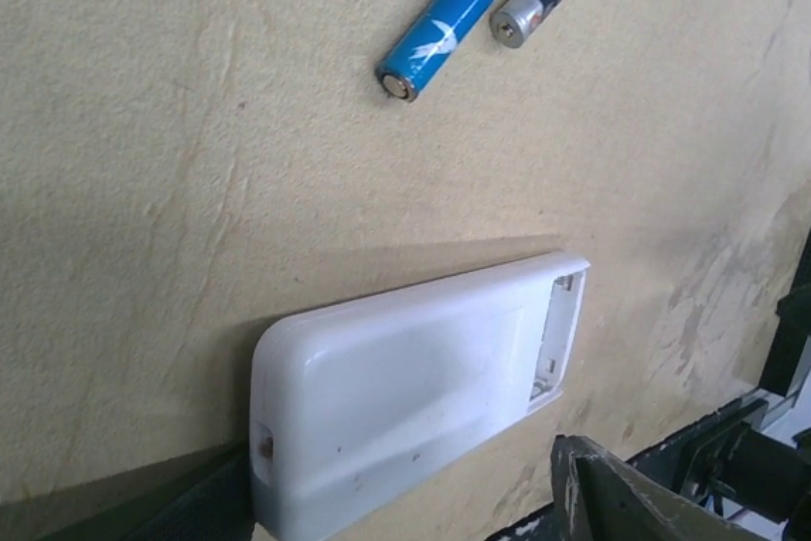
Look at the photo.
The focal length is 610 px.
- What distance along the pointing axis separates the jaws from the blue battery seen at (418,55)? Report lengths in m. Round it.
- 0.05m or so.
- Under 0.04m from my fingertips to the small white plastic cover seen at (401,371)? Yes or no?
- Yes
